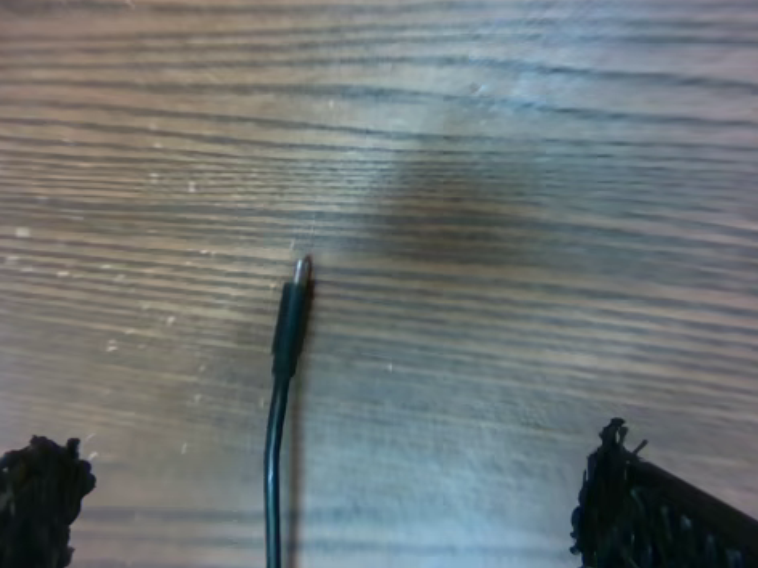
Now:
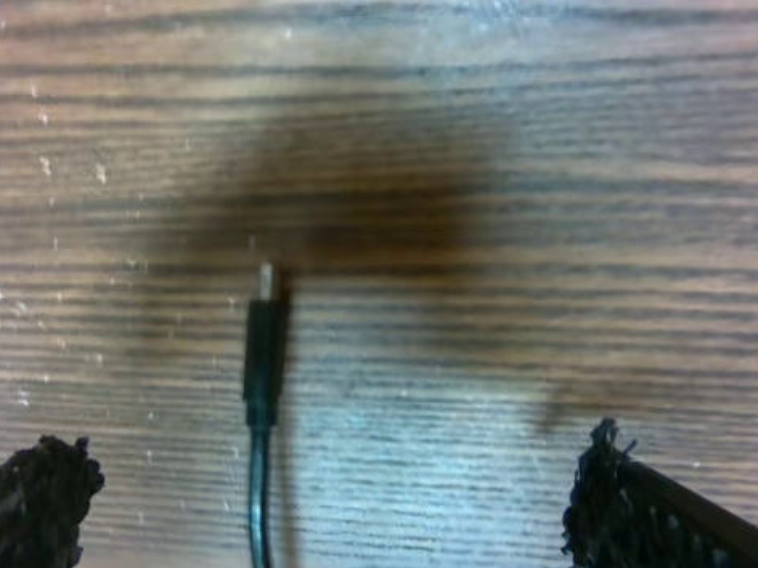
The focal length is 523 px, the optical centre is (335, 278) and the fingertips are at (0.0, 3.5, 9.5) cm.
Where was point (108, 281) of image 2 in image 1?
[185, 263]
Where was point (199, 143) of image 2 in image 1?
[263, 172]
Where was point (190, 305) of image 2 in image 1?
[242, 286]
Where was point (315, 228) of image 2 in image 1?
[339, 238]
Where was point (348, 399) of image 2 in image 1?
[349, 368]
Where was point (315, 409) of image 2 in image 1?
[325, 373]
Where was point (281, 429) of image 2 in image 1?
[299, 384]
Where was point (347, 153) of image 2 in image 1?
[364, 187]
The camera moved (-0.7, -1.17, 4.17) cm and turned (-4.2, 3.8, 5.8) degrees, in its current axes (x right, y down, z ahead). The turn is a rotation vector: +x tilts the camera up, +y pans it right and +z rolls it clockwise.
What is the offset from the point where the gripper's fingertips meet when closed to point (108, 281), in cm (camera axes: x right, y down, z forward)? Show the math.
Same point in image 1: (185, 263)
Lens distortion: small
Without the rotation = (185, 263) rotated by (4.2, -3.8, -5.8) degrees = (143, 241)
Parallax in y = 241 − 281 = -40 px
Pixels from centre = 241 − 278 = -37 px
Depth = (focal length × move down − pixels from centre × move ahead) / parallax = (523 × (-1.17) − (-37) × 4.17) / (-40) = (-611.91 − (-154.29)) / (-40) = -457.62 / (-40) = 11.4 cm
Right of the camera = (x − centre x) × depth / focal length = (108 − 335) × 11.4 / 523 = -4.9 cm
Down from the camera = (y − centre y) × depth / focal length = (281 − 278) × 11.4 / 523 = 0.1 cm
From the fingertips = (right, down, depth) − fingertips = (-4.9, 0.1, 11.4) − (0.0, 3.5, 9.5) = (-4.9, -3.4, 1.9) cm
Between the fingers? no
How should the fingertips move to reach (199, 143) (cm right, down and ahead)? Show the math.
Same point in image 1: (263, 172)
Lens distortion: small
Without the rotation = (263, 172) rotated by (4.2, -3.8, -5.8) degrees = (213, 140)
Parallax in x = 213 − 199 = 14 px
Pixels from centre = 213 − 335 = -122 px
Depth = (focal length × move right − pixels from centre × move ahead) / parallax = (523 × (-0.7) − (-122) × 4.17) / 14 = (-366.1 − (-508.74)) / 14 = 142.64 / 14 = 10.2 cm
Right of the camera = (x − centre x) × depth / focal length = (199 − 335) × 10.2 / 523 = -2.7 cm
Down from the camera = (y − centre y) × depth / focal length = (143 − 278) × 10.2 / 523 = -2.6 cm
From the fingertips = (right, down, depth) − fingertips = (-2.7, -2.6, 10.2) − (0.0, 3.5, 9.5) = (-2.7, -6.1, 0.7) cm
Between the fingers? no
